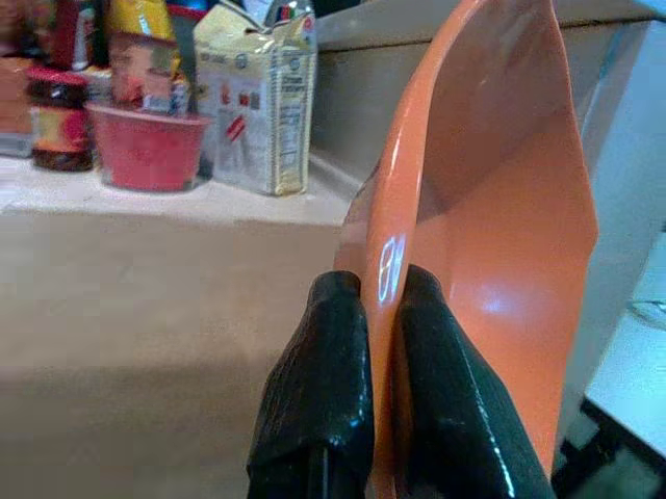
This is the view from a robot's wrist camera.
The 3D distance between point (143, 239) and point (420, 74) comes to 31cm.
The image puts point (133, 227) at a depth of 36cm.
The z-distance from the camera to point (516, 307) is 22cm.
Measured from the camera, point (492, 399) is 6cm away.
Point (85, 385) lies at a distance from point (492, 399) of about 20cm.
The z-distance from the camera to point (420, 74) is 9cm.
The Euclidean distance from point (133, 227) to point (377, 213) measures 34cm.
The camera depth at point (85, 385) is 20cm.
